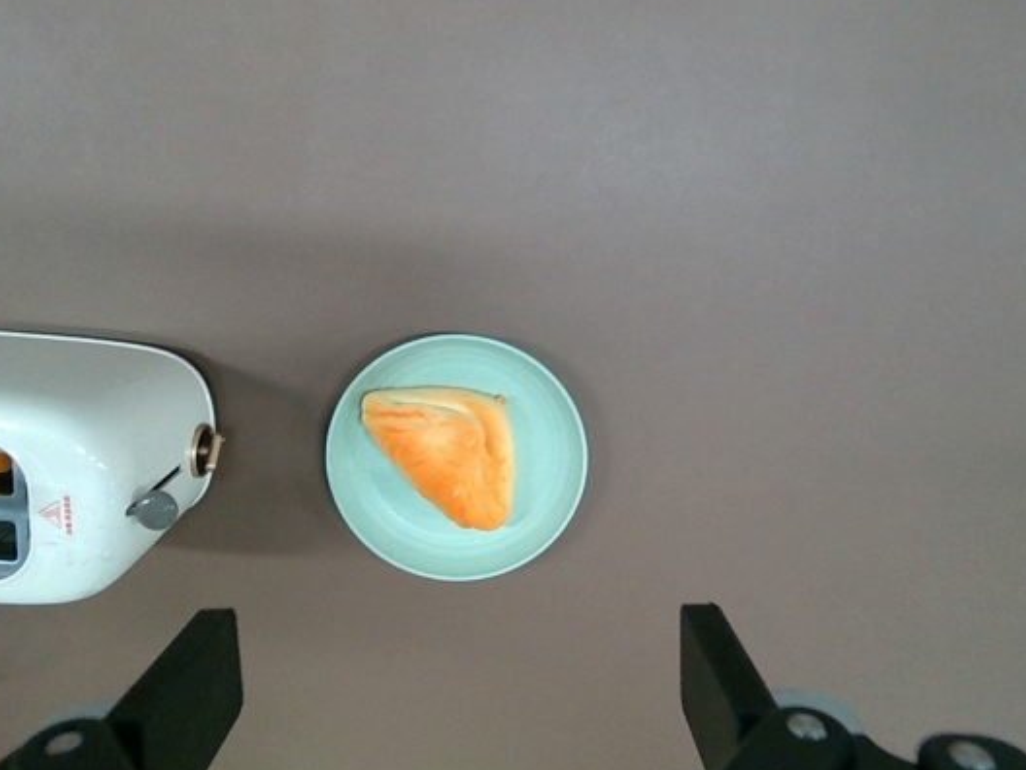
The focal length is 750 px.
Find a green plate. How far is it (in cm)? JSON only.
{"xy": [543, 459], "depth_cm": 58.8}
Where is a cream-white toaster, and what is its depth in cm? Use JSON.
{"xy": [51, 438], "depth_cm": 42.2}
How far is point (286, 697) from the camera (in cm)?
64.0
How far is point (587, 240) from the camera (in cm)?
56.3
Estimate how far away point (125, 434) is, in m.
0.450
